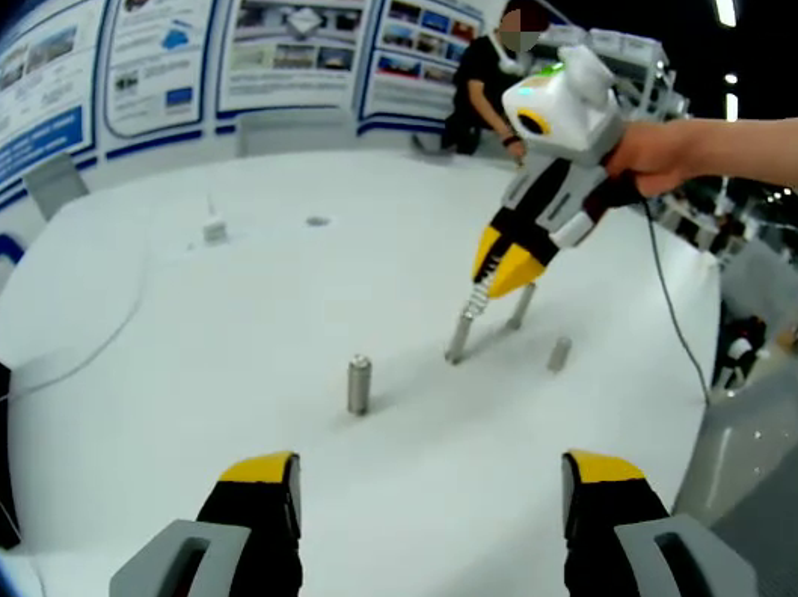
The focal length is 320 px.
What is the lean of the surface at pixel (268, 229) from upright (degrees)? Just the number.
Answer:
90
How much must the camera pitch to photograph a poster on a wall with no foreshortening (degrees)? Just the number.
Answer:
36
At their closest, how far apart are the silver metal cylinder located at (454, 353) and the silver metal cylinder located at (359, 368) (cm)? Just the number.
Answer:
9.1
